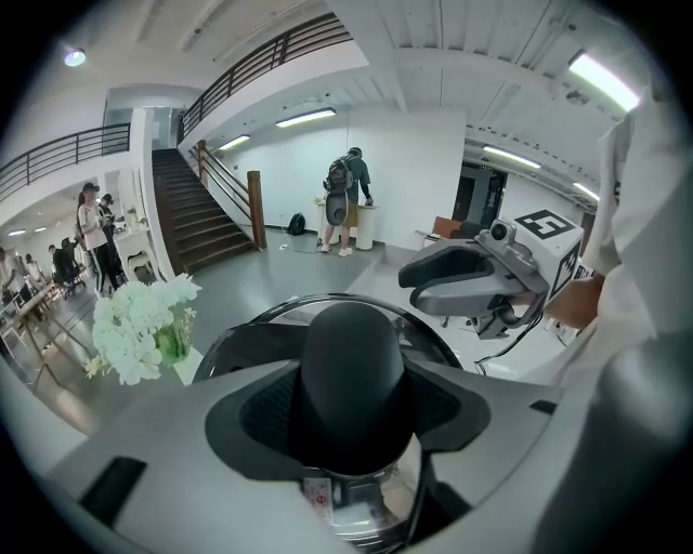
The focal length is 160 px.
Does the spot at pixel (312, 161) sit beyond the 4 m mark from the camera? Nope
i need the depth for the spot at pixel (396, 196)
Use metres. 2.59 m
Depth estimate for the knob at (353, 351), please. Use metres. 0.10 m
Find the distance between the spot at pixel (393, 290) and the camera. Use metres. 2.21 m
